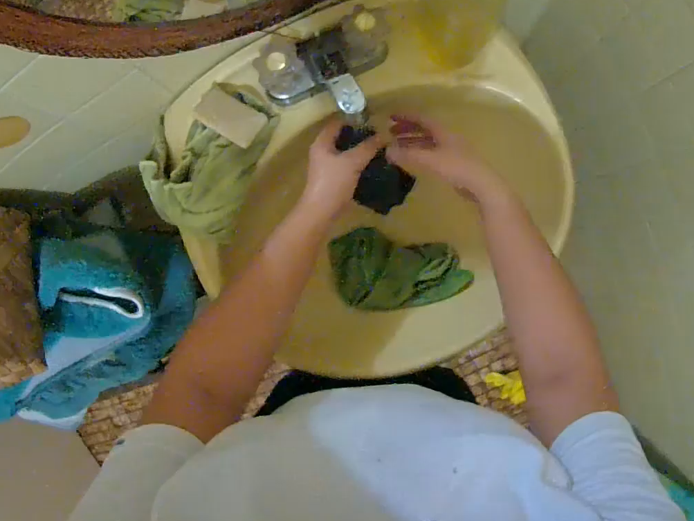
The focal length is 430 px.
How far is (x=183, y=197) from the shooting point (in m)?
0.418

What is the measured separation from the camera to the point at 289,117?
469 millimetres

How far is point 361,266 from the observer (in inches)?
22.15

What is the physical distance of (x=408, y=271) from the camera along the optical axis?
0.547 m

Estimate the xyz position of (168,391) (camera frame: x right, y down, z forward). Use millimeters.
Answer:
(-163, 125, 357)

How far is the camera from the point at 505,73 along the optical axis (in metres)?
0.462

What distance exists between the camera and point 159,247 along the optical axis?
2.054ft

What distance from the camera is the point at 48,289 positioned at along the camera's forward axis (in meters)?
0.482

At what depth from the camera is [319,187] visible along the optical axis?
425mm

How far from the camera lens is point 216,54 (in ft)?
1.401
